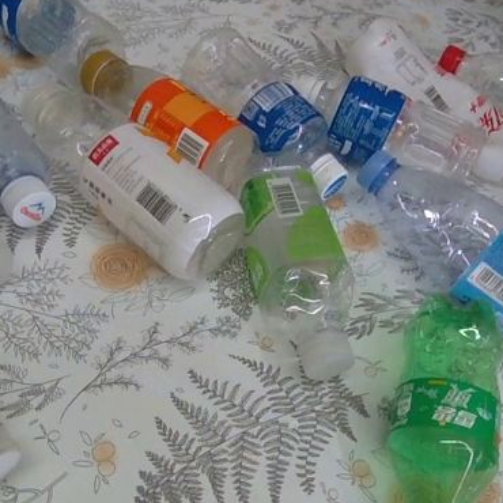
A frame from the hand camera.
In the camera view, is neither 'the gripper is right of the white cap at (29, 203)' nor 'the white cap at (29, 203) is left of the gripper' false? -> yes
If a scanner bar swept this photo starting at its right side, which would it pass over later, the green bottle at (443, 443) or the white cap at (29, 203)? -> the white cap
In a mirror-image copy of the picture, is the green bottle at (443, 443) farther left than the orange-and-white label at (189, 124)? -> yes
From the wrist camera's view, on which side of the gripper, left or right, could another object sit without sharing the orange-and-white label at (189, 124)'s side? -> right
